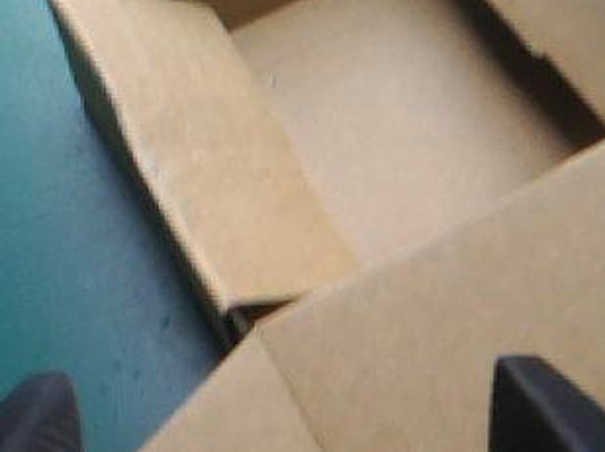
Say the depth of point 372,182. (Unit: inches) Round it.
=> around 19 inches
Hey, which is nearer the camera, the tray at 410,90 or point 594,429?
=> point 594,429
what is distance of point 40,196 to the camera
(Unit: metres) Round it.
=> around 0.48 metres
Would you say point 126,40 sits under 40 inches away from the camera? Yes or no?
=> yes
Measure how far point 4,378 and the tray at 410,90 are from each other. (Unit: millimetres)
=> around 248 millimetres
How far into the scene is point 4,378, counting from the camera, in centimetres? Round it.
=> around 44 centimetres
